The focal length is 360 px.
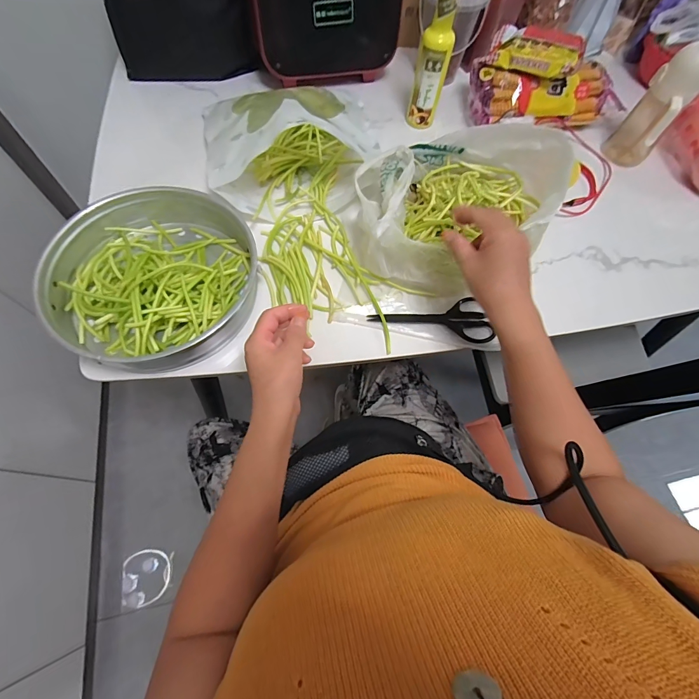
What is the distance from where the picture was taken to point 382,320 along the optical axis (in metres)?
0.49

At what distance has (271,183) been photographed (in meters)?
0.59

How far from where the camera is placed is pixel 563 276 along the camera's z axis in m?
0.57

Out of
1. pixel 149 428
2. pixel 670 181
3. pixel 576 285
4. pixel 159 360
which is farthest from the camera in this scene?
pixel 149 428

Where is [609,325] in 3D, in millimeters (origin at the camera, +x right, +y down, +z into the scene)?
(408, -38, 561)

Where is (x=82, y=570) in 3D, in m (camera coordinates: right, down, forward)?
(-0.669, 0.554, 0.884)

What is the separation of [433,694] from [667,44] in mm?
1075

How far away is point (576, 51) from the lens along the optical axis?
60.4 cm

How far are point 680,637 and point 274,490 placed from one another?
0.929 ft

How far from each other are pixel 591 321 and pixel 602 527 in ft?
1.44

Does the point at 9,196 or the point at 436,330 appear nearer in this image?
the point at 436,330

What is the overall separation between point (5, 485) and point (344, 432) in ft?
2.55

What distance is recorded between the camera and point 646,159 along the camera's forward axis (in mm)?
662

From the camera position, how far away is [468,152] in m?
0.53

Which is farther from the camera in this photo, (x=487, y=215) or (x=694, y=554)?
(x=487, y=215)

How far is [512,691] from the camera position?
163 millimetres

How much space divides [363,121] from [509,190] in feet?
0.93

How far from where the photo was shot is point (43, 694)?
2.385 ft

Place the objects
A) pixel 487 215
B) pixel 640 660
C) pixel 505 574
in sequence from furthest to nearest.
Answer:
pixel 487 215, pixel 505 574, pixel 640 660

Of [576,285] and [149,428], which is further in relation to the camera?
[149,428]

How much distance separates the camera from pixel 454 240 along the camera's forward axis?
1.305ft

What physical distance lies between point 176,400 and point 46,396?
1.248 feet

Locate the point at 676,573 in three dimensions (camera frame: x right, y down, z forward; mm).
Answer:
(179, 123, 195)
